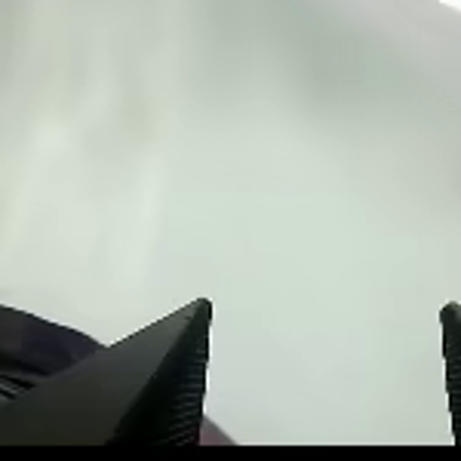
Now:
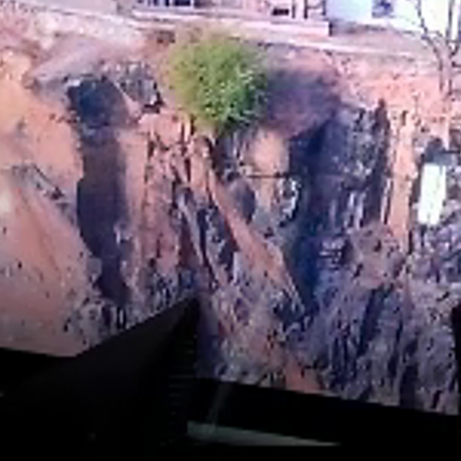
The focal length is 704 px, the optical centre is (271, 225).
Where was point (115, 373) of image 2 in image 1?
on the gripper
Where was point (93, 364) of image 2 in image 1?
on the gripper
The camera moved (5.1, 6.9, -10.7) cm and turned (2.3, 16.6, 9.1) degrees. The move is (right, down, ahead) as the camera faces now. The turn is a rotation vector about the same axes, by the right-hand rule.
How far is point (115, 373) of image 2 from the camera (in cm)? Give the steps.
In image 1: it moves with the camera, so can't triangulate
Depth by eye ~ 13.0 cm
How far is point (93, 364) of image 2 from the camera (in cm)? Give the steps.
In image 1: it moves with the camera, so can't triangulate
Depth by eye ~ 13.2 cm
